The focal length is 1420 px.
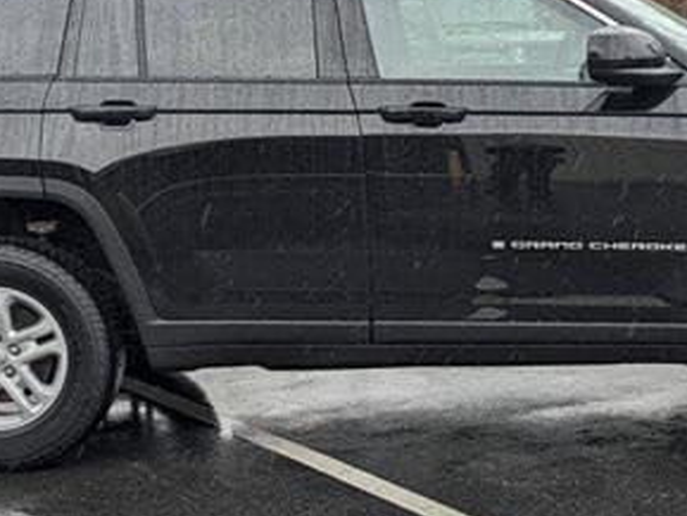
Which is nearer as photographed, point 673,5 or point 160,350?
point 160,350

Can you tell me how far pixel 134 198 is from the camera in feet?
16.8

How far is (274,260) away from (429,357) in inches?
26.2

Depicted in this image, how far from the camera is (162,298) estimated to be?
5.22m

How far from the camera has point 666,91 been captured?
4939 mm

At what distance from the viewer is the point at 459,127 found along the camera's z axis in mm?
4972

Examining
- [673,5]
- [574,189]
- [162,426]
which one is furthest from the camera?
[673,5]

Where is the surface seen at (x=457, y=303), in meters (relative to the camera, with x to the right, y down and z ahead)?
(0.41, 0.16, 5.08)

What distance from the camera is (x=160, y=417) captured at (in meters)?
6.02

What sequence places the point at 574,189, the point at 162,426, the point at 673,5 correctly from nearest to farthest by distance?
1. the point at 574,189
2. the point at 162,426
3. the point at 673,5

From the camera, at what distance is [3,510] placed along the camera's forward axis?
494 centimetres

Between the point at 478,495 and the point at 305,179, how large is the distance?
1.25 metres

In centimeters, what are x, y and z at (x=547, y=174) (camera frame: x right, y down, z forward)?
(72, -29, 495)

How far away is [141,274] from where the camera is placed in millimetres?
5216

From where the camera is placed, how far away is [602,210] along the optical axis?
16.3ft

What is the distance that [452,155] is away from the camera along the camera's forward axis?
196 inches

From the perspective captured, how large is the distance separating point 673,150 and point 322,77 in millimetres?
1274

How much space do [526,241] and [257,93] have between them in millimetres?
1092

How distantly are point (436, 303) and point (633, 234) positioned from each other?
0.74 m

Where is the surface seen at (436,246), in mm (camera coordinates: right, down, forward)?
(329, -42, 5040)

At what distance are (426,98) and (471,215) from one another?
441 mm

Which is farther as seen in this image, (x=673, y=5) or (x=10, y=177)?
(x=673, y=5)

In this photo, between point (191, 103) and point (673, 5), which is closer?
point (191, 103)
